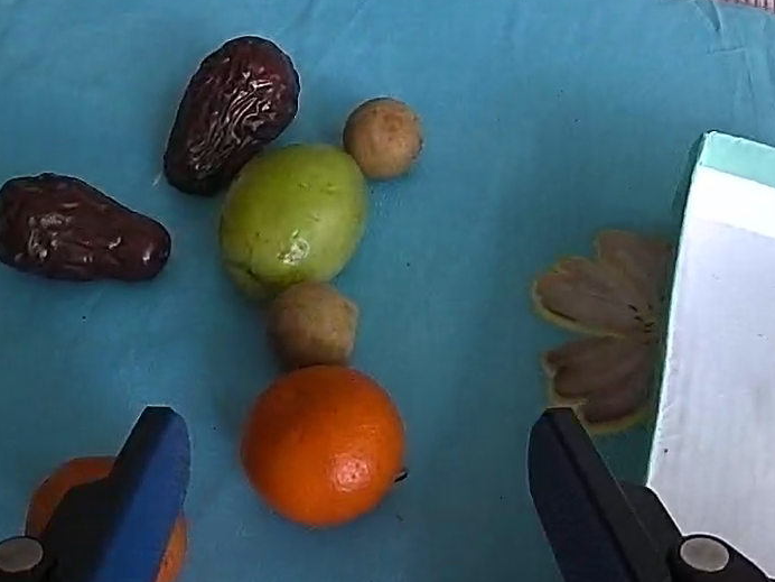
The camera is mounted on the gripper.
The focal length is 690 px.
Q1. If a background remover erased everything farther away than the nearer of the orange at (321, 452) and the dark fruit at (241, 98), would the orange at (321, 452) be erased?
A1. no

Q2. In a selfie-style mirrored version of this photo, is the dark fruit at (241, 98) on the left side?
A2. no

